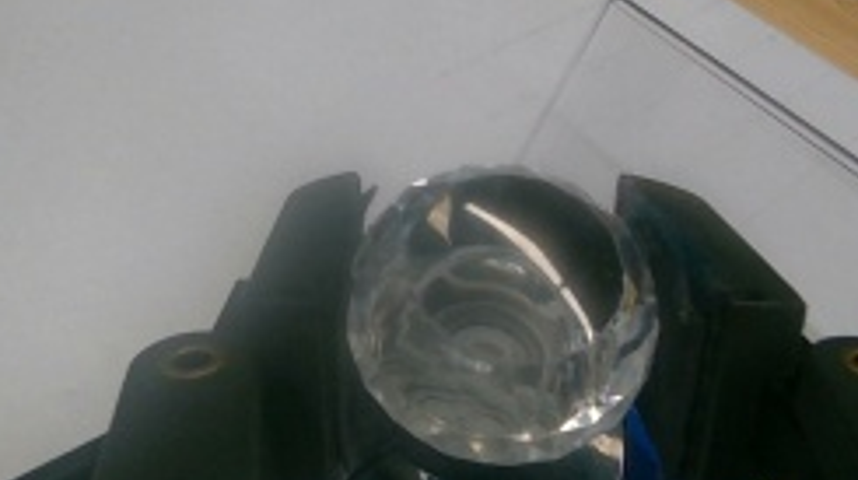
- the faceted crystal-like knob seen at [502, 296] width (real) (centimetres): 3.4
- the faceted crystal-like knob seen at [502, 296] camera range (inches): 3.3
